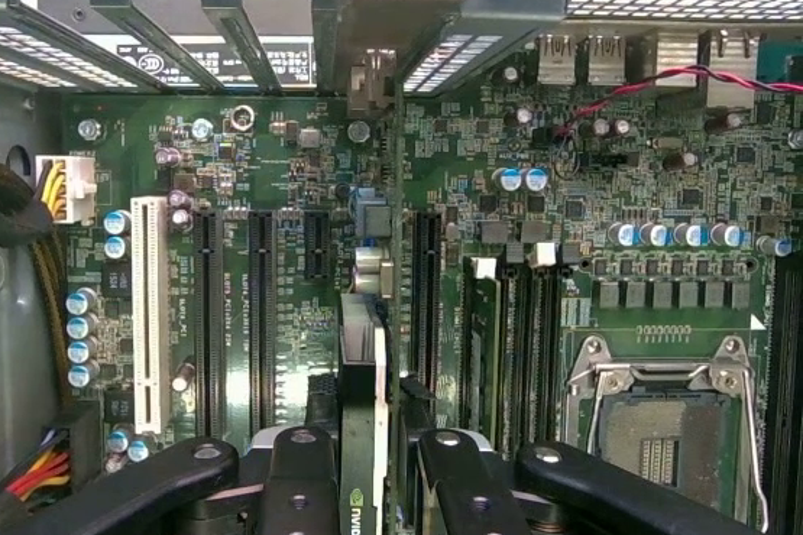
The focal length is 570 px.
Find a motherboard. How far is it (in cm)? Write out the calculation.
Position in the image: (573, 289)
Edges: (66, 234), (774, 293)
Apparent size = √((774 - 66)² + (293 - 234)²) = 710 px
Real size ≈ 27.5 cm
Depth = focal length × real size / apparent size = 570 × 27.5 / 710 = 22.1 cm
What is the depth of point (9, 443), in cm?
18.9
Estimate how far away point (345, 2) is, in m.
0.104
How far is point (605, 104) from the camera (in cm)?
21.2
